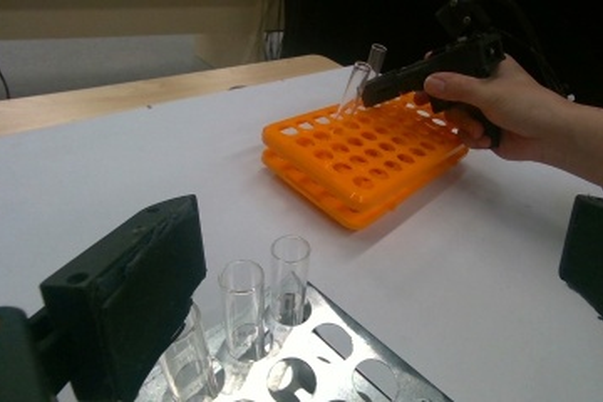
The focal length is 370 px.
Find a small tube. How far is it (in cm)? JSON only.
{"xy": [349, 103], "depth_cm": 33.2}
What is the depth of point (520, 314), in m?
0.290
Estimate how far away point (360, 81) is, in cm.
31.6
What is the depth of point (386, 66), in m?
1.340
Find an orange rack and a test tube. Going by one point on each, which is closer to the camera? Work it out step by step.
Orange rack: pixel (357, 159), depth ≈ 32.6 cm
Test tube: pixel (290, 247), depth ≈ 14.1 cm
Compare the depths: 14.1 < 32.6
Closer to the camera: test tube
